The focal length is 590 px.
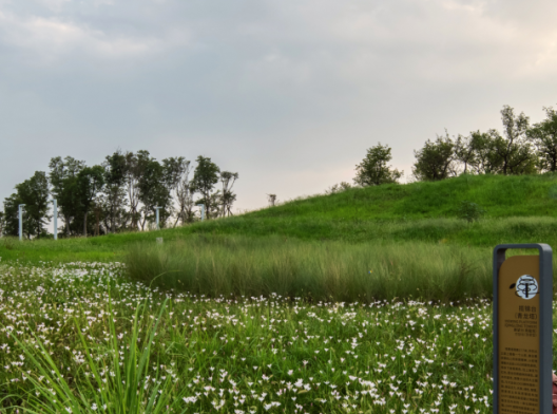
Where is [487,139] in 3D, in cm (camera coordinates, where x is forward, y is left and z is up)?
(6934, -2535, 804)

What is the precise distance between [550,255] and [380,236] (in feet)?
85.7

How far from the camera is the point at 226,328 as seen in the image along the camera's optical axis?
7.79m

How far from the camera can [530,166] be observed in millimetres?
67214

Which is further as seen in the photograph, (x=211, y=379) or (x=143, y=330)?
(x=143, y=330)

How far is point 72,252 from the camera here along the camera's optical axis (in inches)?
1018

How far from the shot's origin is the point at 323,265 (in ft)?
40.8

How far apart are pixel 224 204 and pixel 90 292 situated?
6904cm

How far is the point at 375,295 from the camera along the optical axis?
11.7 m

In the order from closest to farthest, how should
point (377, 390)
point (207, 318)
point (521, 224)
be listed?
point (377, 390)
point (207, 318)
point (521, 224)

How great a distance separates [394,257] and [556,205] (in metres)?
25.6

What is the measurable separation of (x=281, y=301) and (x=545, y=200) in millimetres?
29877

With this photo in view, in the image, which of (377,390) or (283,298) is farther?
(283,298)

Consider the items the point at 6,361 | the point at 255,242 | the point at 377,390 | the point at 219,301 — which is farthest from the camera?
the point at 255,242

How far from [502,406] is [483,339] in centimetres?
497

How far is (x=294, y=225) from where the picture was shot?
34.8 m

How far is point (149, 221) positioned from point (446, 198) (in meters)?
47.2

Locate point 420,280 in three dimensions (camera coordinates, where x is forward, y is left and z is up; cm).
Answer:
(1175, -289, -149)

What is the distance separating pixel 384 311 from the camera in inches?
387

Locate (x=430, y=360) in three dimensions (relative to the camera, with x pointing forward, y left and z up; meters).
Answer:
(6.47, -1.71, -1.72)

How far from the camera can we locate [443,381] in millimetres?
5923

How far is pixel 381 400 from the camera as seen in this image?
528cm

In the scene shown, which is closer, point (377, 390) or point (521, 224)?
point (377, 390)
